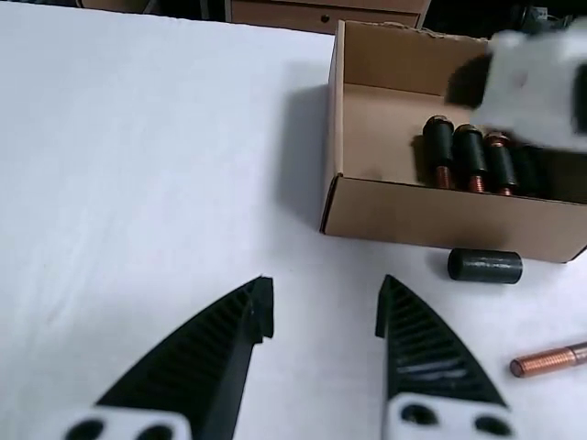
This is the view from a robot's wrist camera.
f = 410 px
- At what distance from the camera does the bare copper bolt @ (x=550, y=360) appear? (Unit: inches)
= 8.2
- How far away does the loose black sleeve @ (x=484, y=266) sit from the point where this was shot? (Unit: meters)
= 0.227
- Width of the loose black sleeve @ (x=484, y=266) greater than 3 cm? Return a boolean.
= False
